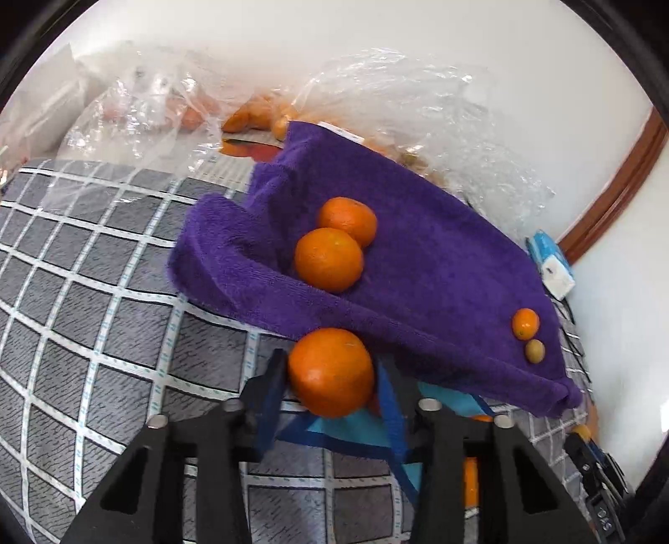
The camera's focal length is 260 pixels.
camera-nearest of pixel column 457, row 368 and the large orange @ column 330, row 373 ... the large orange @ column 330, row 373
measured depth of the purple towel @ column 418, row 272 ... 20.5 cm
